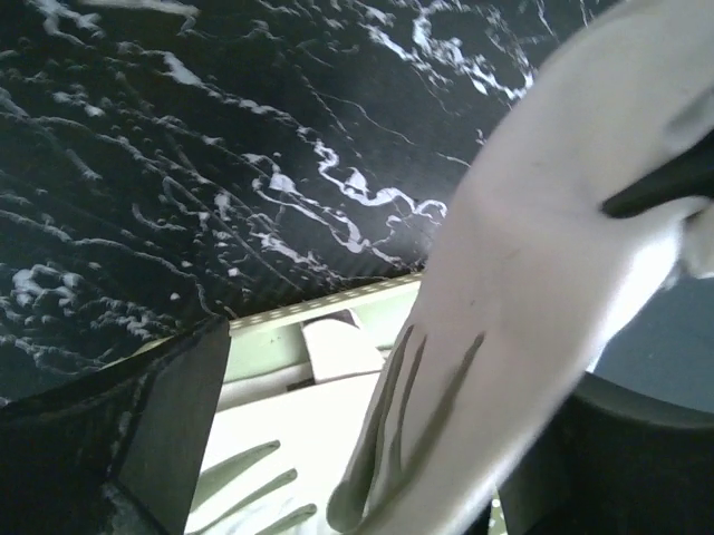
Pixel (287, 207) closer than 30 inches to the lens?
yes
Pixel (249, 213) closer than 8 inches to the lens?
no
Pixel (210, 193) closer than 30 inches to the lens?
yes
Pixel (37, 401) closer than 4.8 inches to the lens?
yes
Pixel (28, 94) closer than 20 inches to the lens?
yes
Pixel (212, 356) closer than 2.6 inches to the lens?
no
